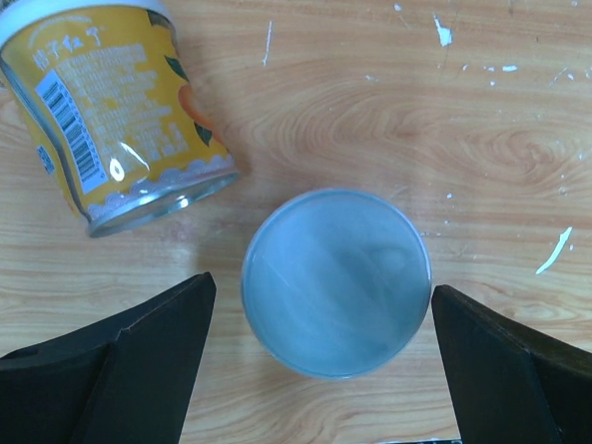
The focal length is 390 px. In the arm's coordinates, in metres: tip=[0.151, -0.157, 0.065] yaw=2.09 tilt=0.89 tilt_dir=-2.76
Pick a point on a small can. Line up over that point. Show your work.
Small can: at (132, 150)
Going straight down, the gripper lands at: (321, 291)
Gap right in the image ≈ -0.065 m
Gap up in the image ≈ 0.048 m
Image right, in the arm's axes = (cos(yaw), sin(yaw)) = (cos(2.09), sin(2.09)) = (-0.496, 0.868)
Image up, in the arm's axes = (-sin(yaw), cos(yaw)) = (-0.868, -0.496)
Move = gap right * image right + gap up * image up = -0.065 * (-0.496, 0.868) + 0.048 * (-0.868, -0.496) = (-0.009, -0.080) m
Target = tip + move = (0.151, -0.157) + (-0.009, -0.080) = (0.142, -0.237) m
Length of the move = sqrt((-0.009)^2 + (-0.080)^2) = 0.081 m
Lined up before moving (within 0.02 m)? 0.081 >= 0.02, so no
